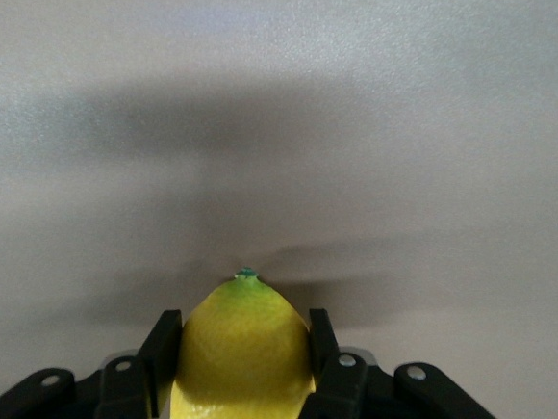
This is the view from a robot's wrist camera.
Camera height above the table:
15.3 cm
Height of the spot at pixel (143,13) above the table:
0.0 cm
